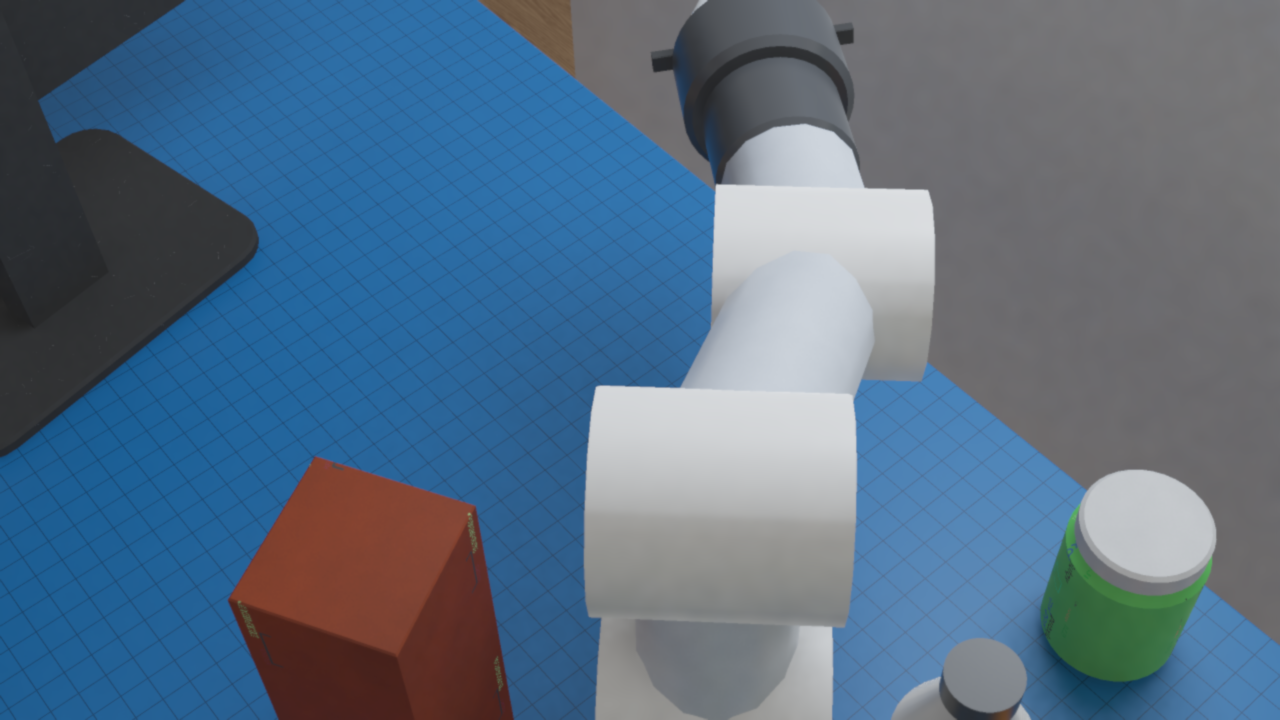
Input: What depth would a depth sensor at the camera report for the jar located at (1127, 575)? Roughly is fine.
Output: Roughly 72 centimeters.
Input: What depth would a depth sensor at the camera report for the point at (1061, 639)? Roughly is fine.
Output: Roughly 78 centimeters.
Input: What depth would a depth sensor at the camera report for the point at (851, 56)? Roughly is fine.
Output: Roughly 140 centimeters.
Input: What depth would a depth sensor at the camera report for the point at (175, 307)? Roughly is fine.
Output: Roughly 94 centimeters.
